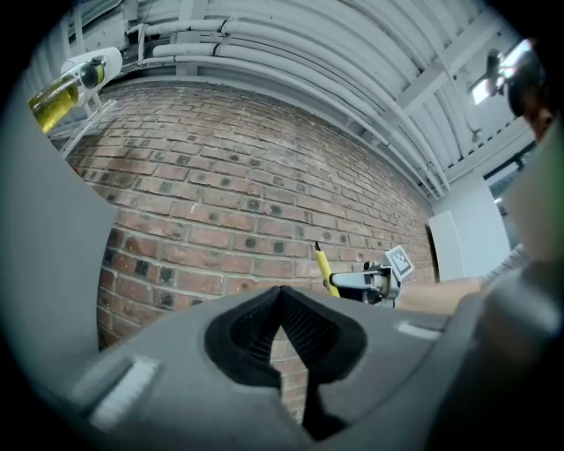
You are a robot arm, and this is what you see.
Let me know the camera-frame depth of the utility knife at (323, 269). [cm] Approximately 24.6 centimeters
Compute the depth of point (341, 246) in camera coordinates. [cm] Approximately 48.3 centimeters
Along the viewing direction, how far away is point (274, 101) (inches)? Approximately 28.8 inches
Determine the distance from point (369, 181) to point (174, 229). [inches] Approximately 40.9 inches
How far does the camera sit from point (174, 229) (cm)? Approximately 30.1 centimeters
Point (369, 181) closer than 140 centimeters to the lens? Yes
